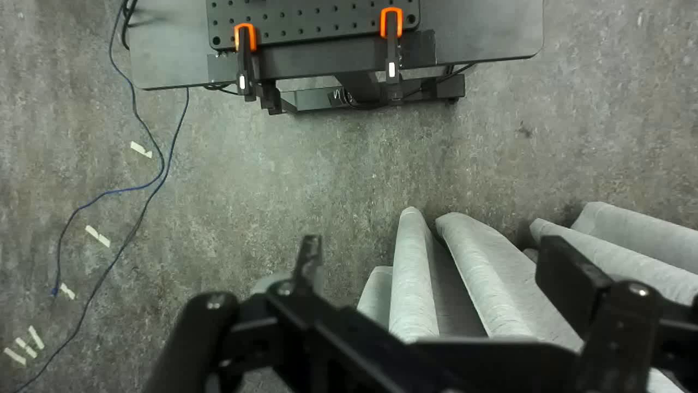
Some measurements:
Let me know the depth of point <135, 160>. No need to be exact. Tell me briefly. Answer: Depth: 1.6 m.
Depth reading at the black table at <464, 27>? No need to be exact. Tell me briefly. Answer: Roughly 0.5 m.
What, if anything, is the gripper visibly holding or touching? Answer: Nothing that can be clearly seen.
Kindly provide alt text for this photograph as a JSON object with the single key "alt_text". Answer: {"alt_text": "Overhead view of a grey floor with cables, the edge of a table with a clamped perforated board, pale grey folds of material, and black gripper parts in the foreground."}
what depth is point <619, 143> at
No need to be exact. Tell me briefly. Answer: Around 1.3 m.
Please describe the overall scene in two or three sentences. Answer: The photograph looks down on a mottled grey floor, with part of a grey tabletop at the top edge carrying a dark perforated board held by two clamps with orange parts. Dark cables run across the floor on the left, near several short pale strips. Light grey folded or tubular fabric-like material lies at the lower right, behind blurred black mechanical parts in the foreground.
